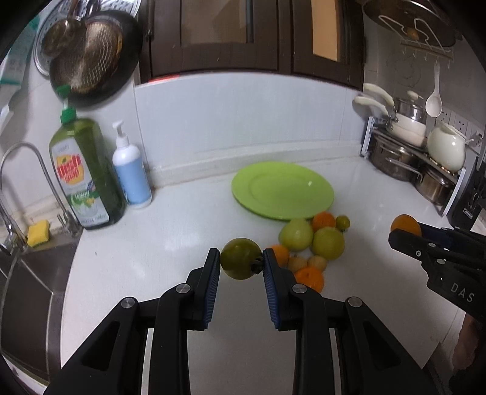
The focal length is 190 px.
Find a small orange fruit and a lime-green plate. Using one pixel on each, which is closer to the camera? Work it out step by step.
Small orange fruit: at (309, 276), depth ≈ 20.2 cm
Lime-green plate: at (284, 191), depth ≈ 40.0 cm
Depths: 20.2 < 40.0
Answer: small orange fruit
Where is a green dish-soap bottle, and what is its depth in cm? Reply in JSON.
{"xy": [83, 167], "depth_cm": 23.3}
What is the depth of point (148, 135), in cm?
36.4
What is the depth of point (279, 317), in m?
0.062
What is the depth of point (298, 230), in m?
0.252
